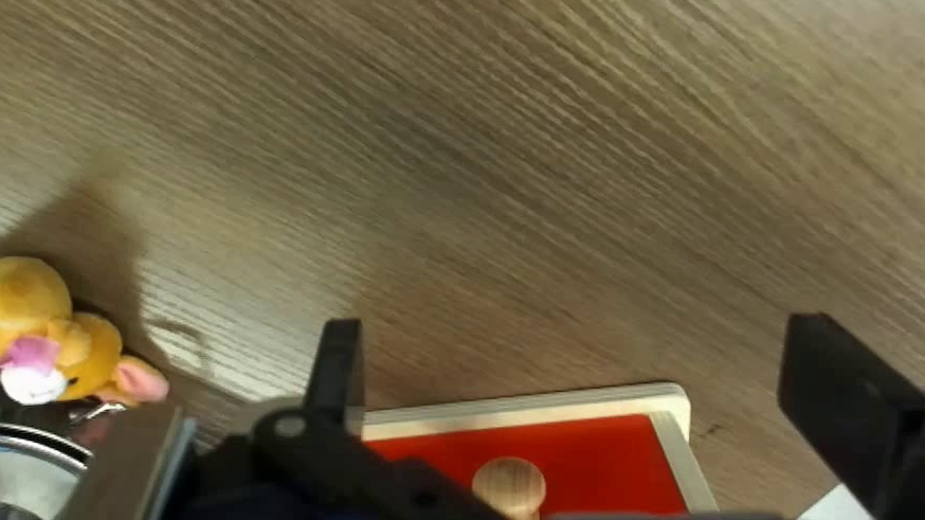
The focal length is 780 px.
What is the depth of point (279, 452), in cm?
10.8
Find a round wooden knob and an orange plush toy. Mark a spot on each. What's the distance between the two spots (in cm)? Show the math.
Round wooden knob: at (509, 479), depth ~ 24.9 cm
Orange plush toy: at (5, 323), depth ~ 23.9 cm
Gap across the image ~ 16.4 cm
Depth gap = 24.9 - 23.9 = 1.0 cm
Distance = sqrt(gap across the image**2 + depth gap**2) = sqrt(16.4**2 + 1.0**2) = 16.4 cm
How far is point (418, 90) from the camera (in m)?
0.248
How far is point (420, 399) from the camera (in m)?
0.312
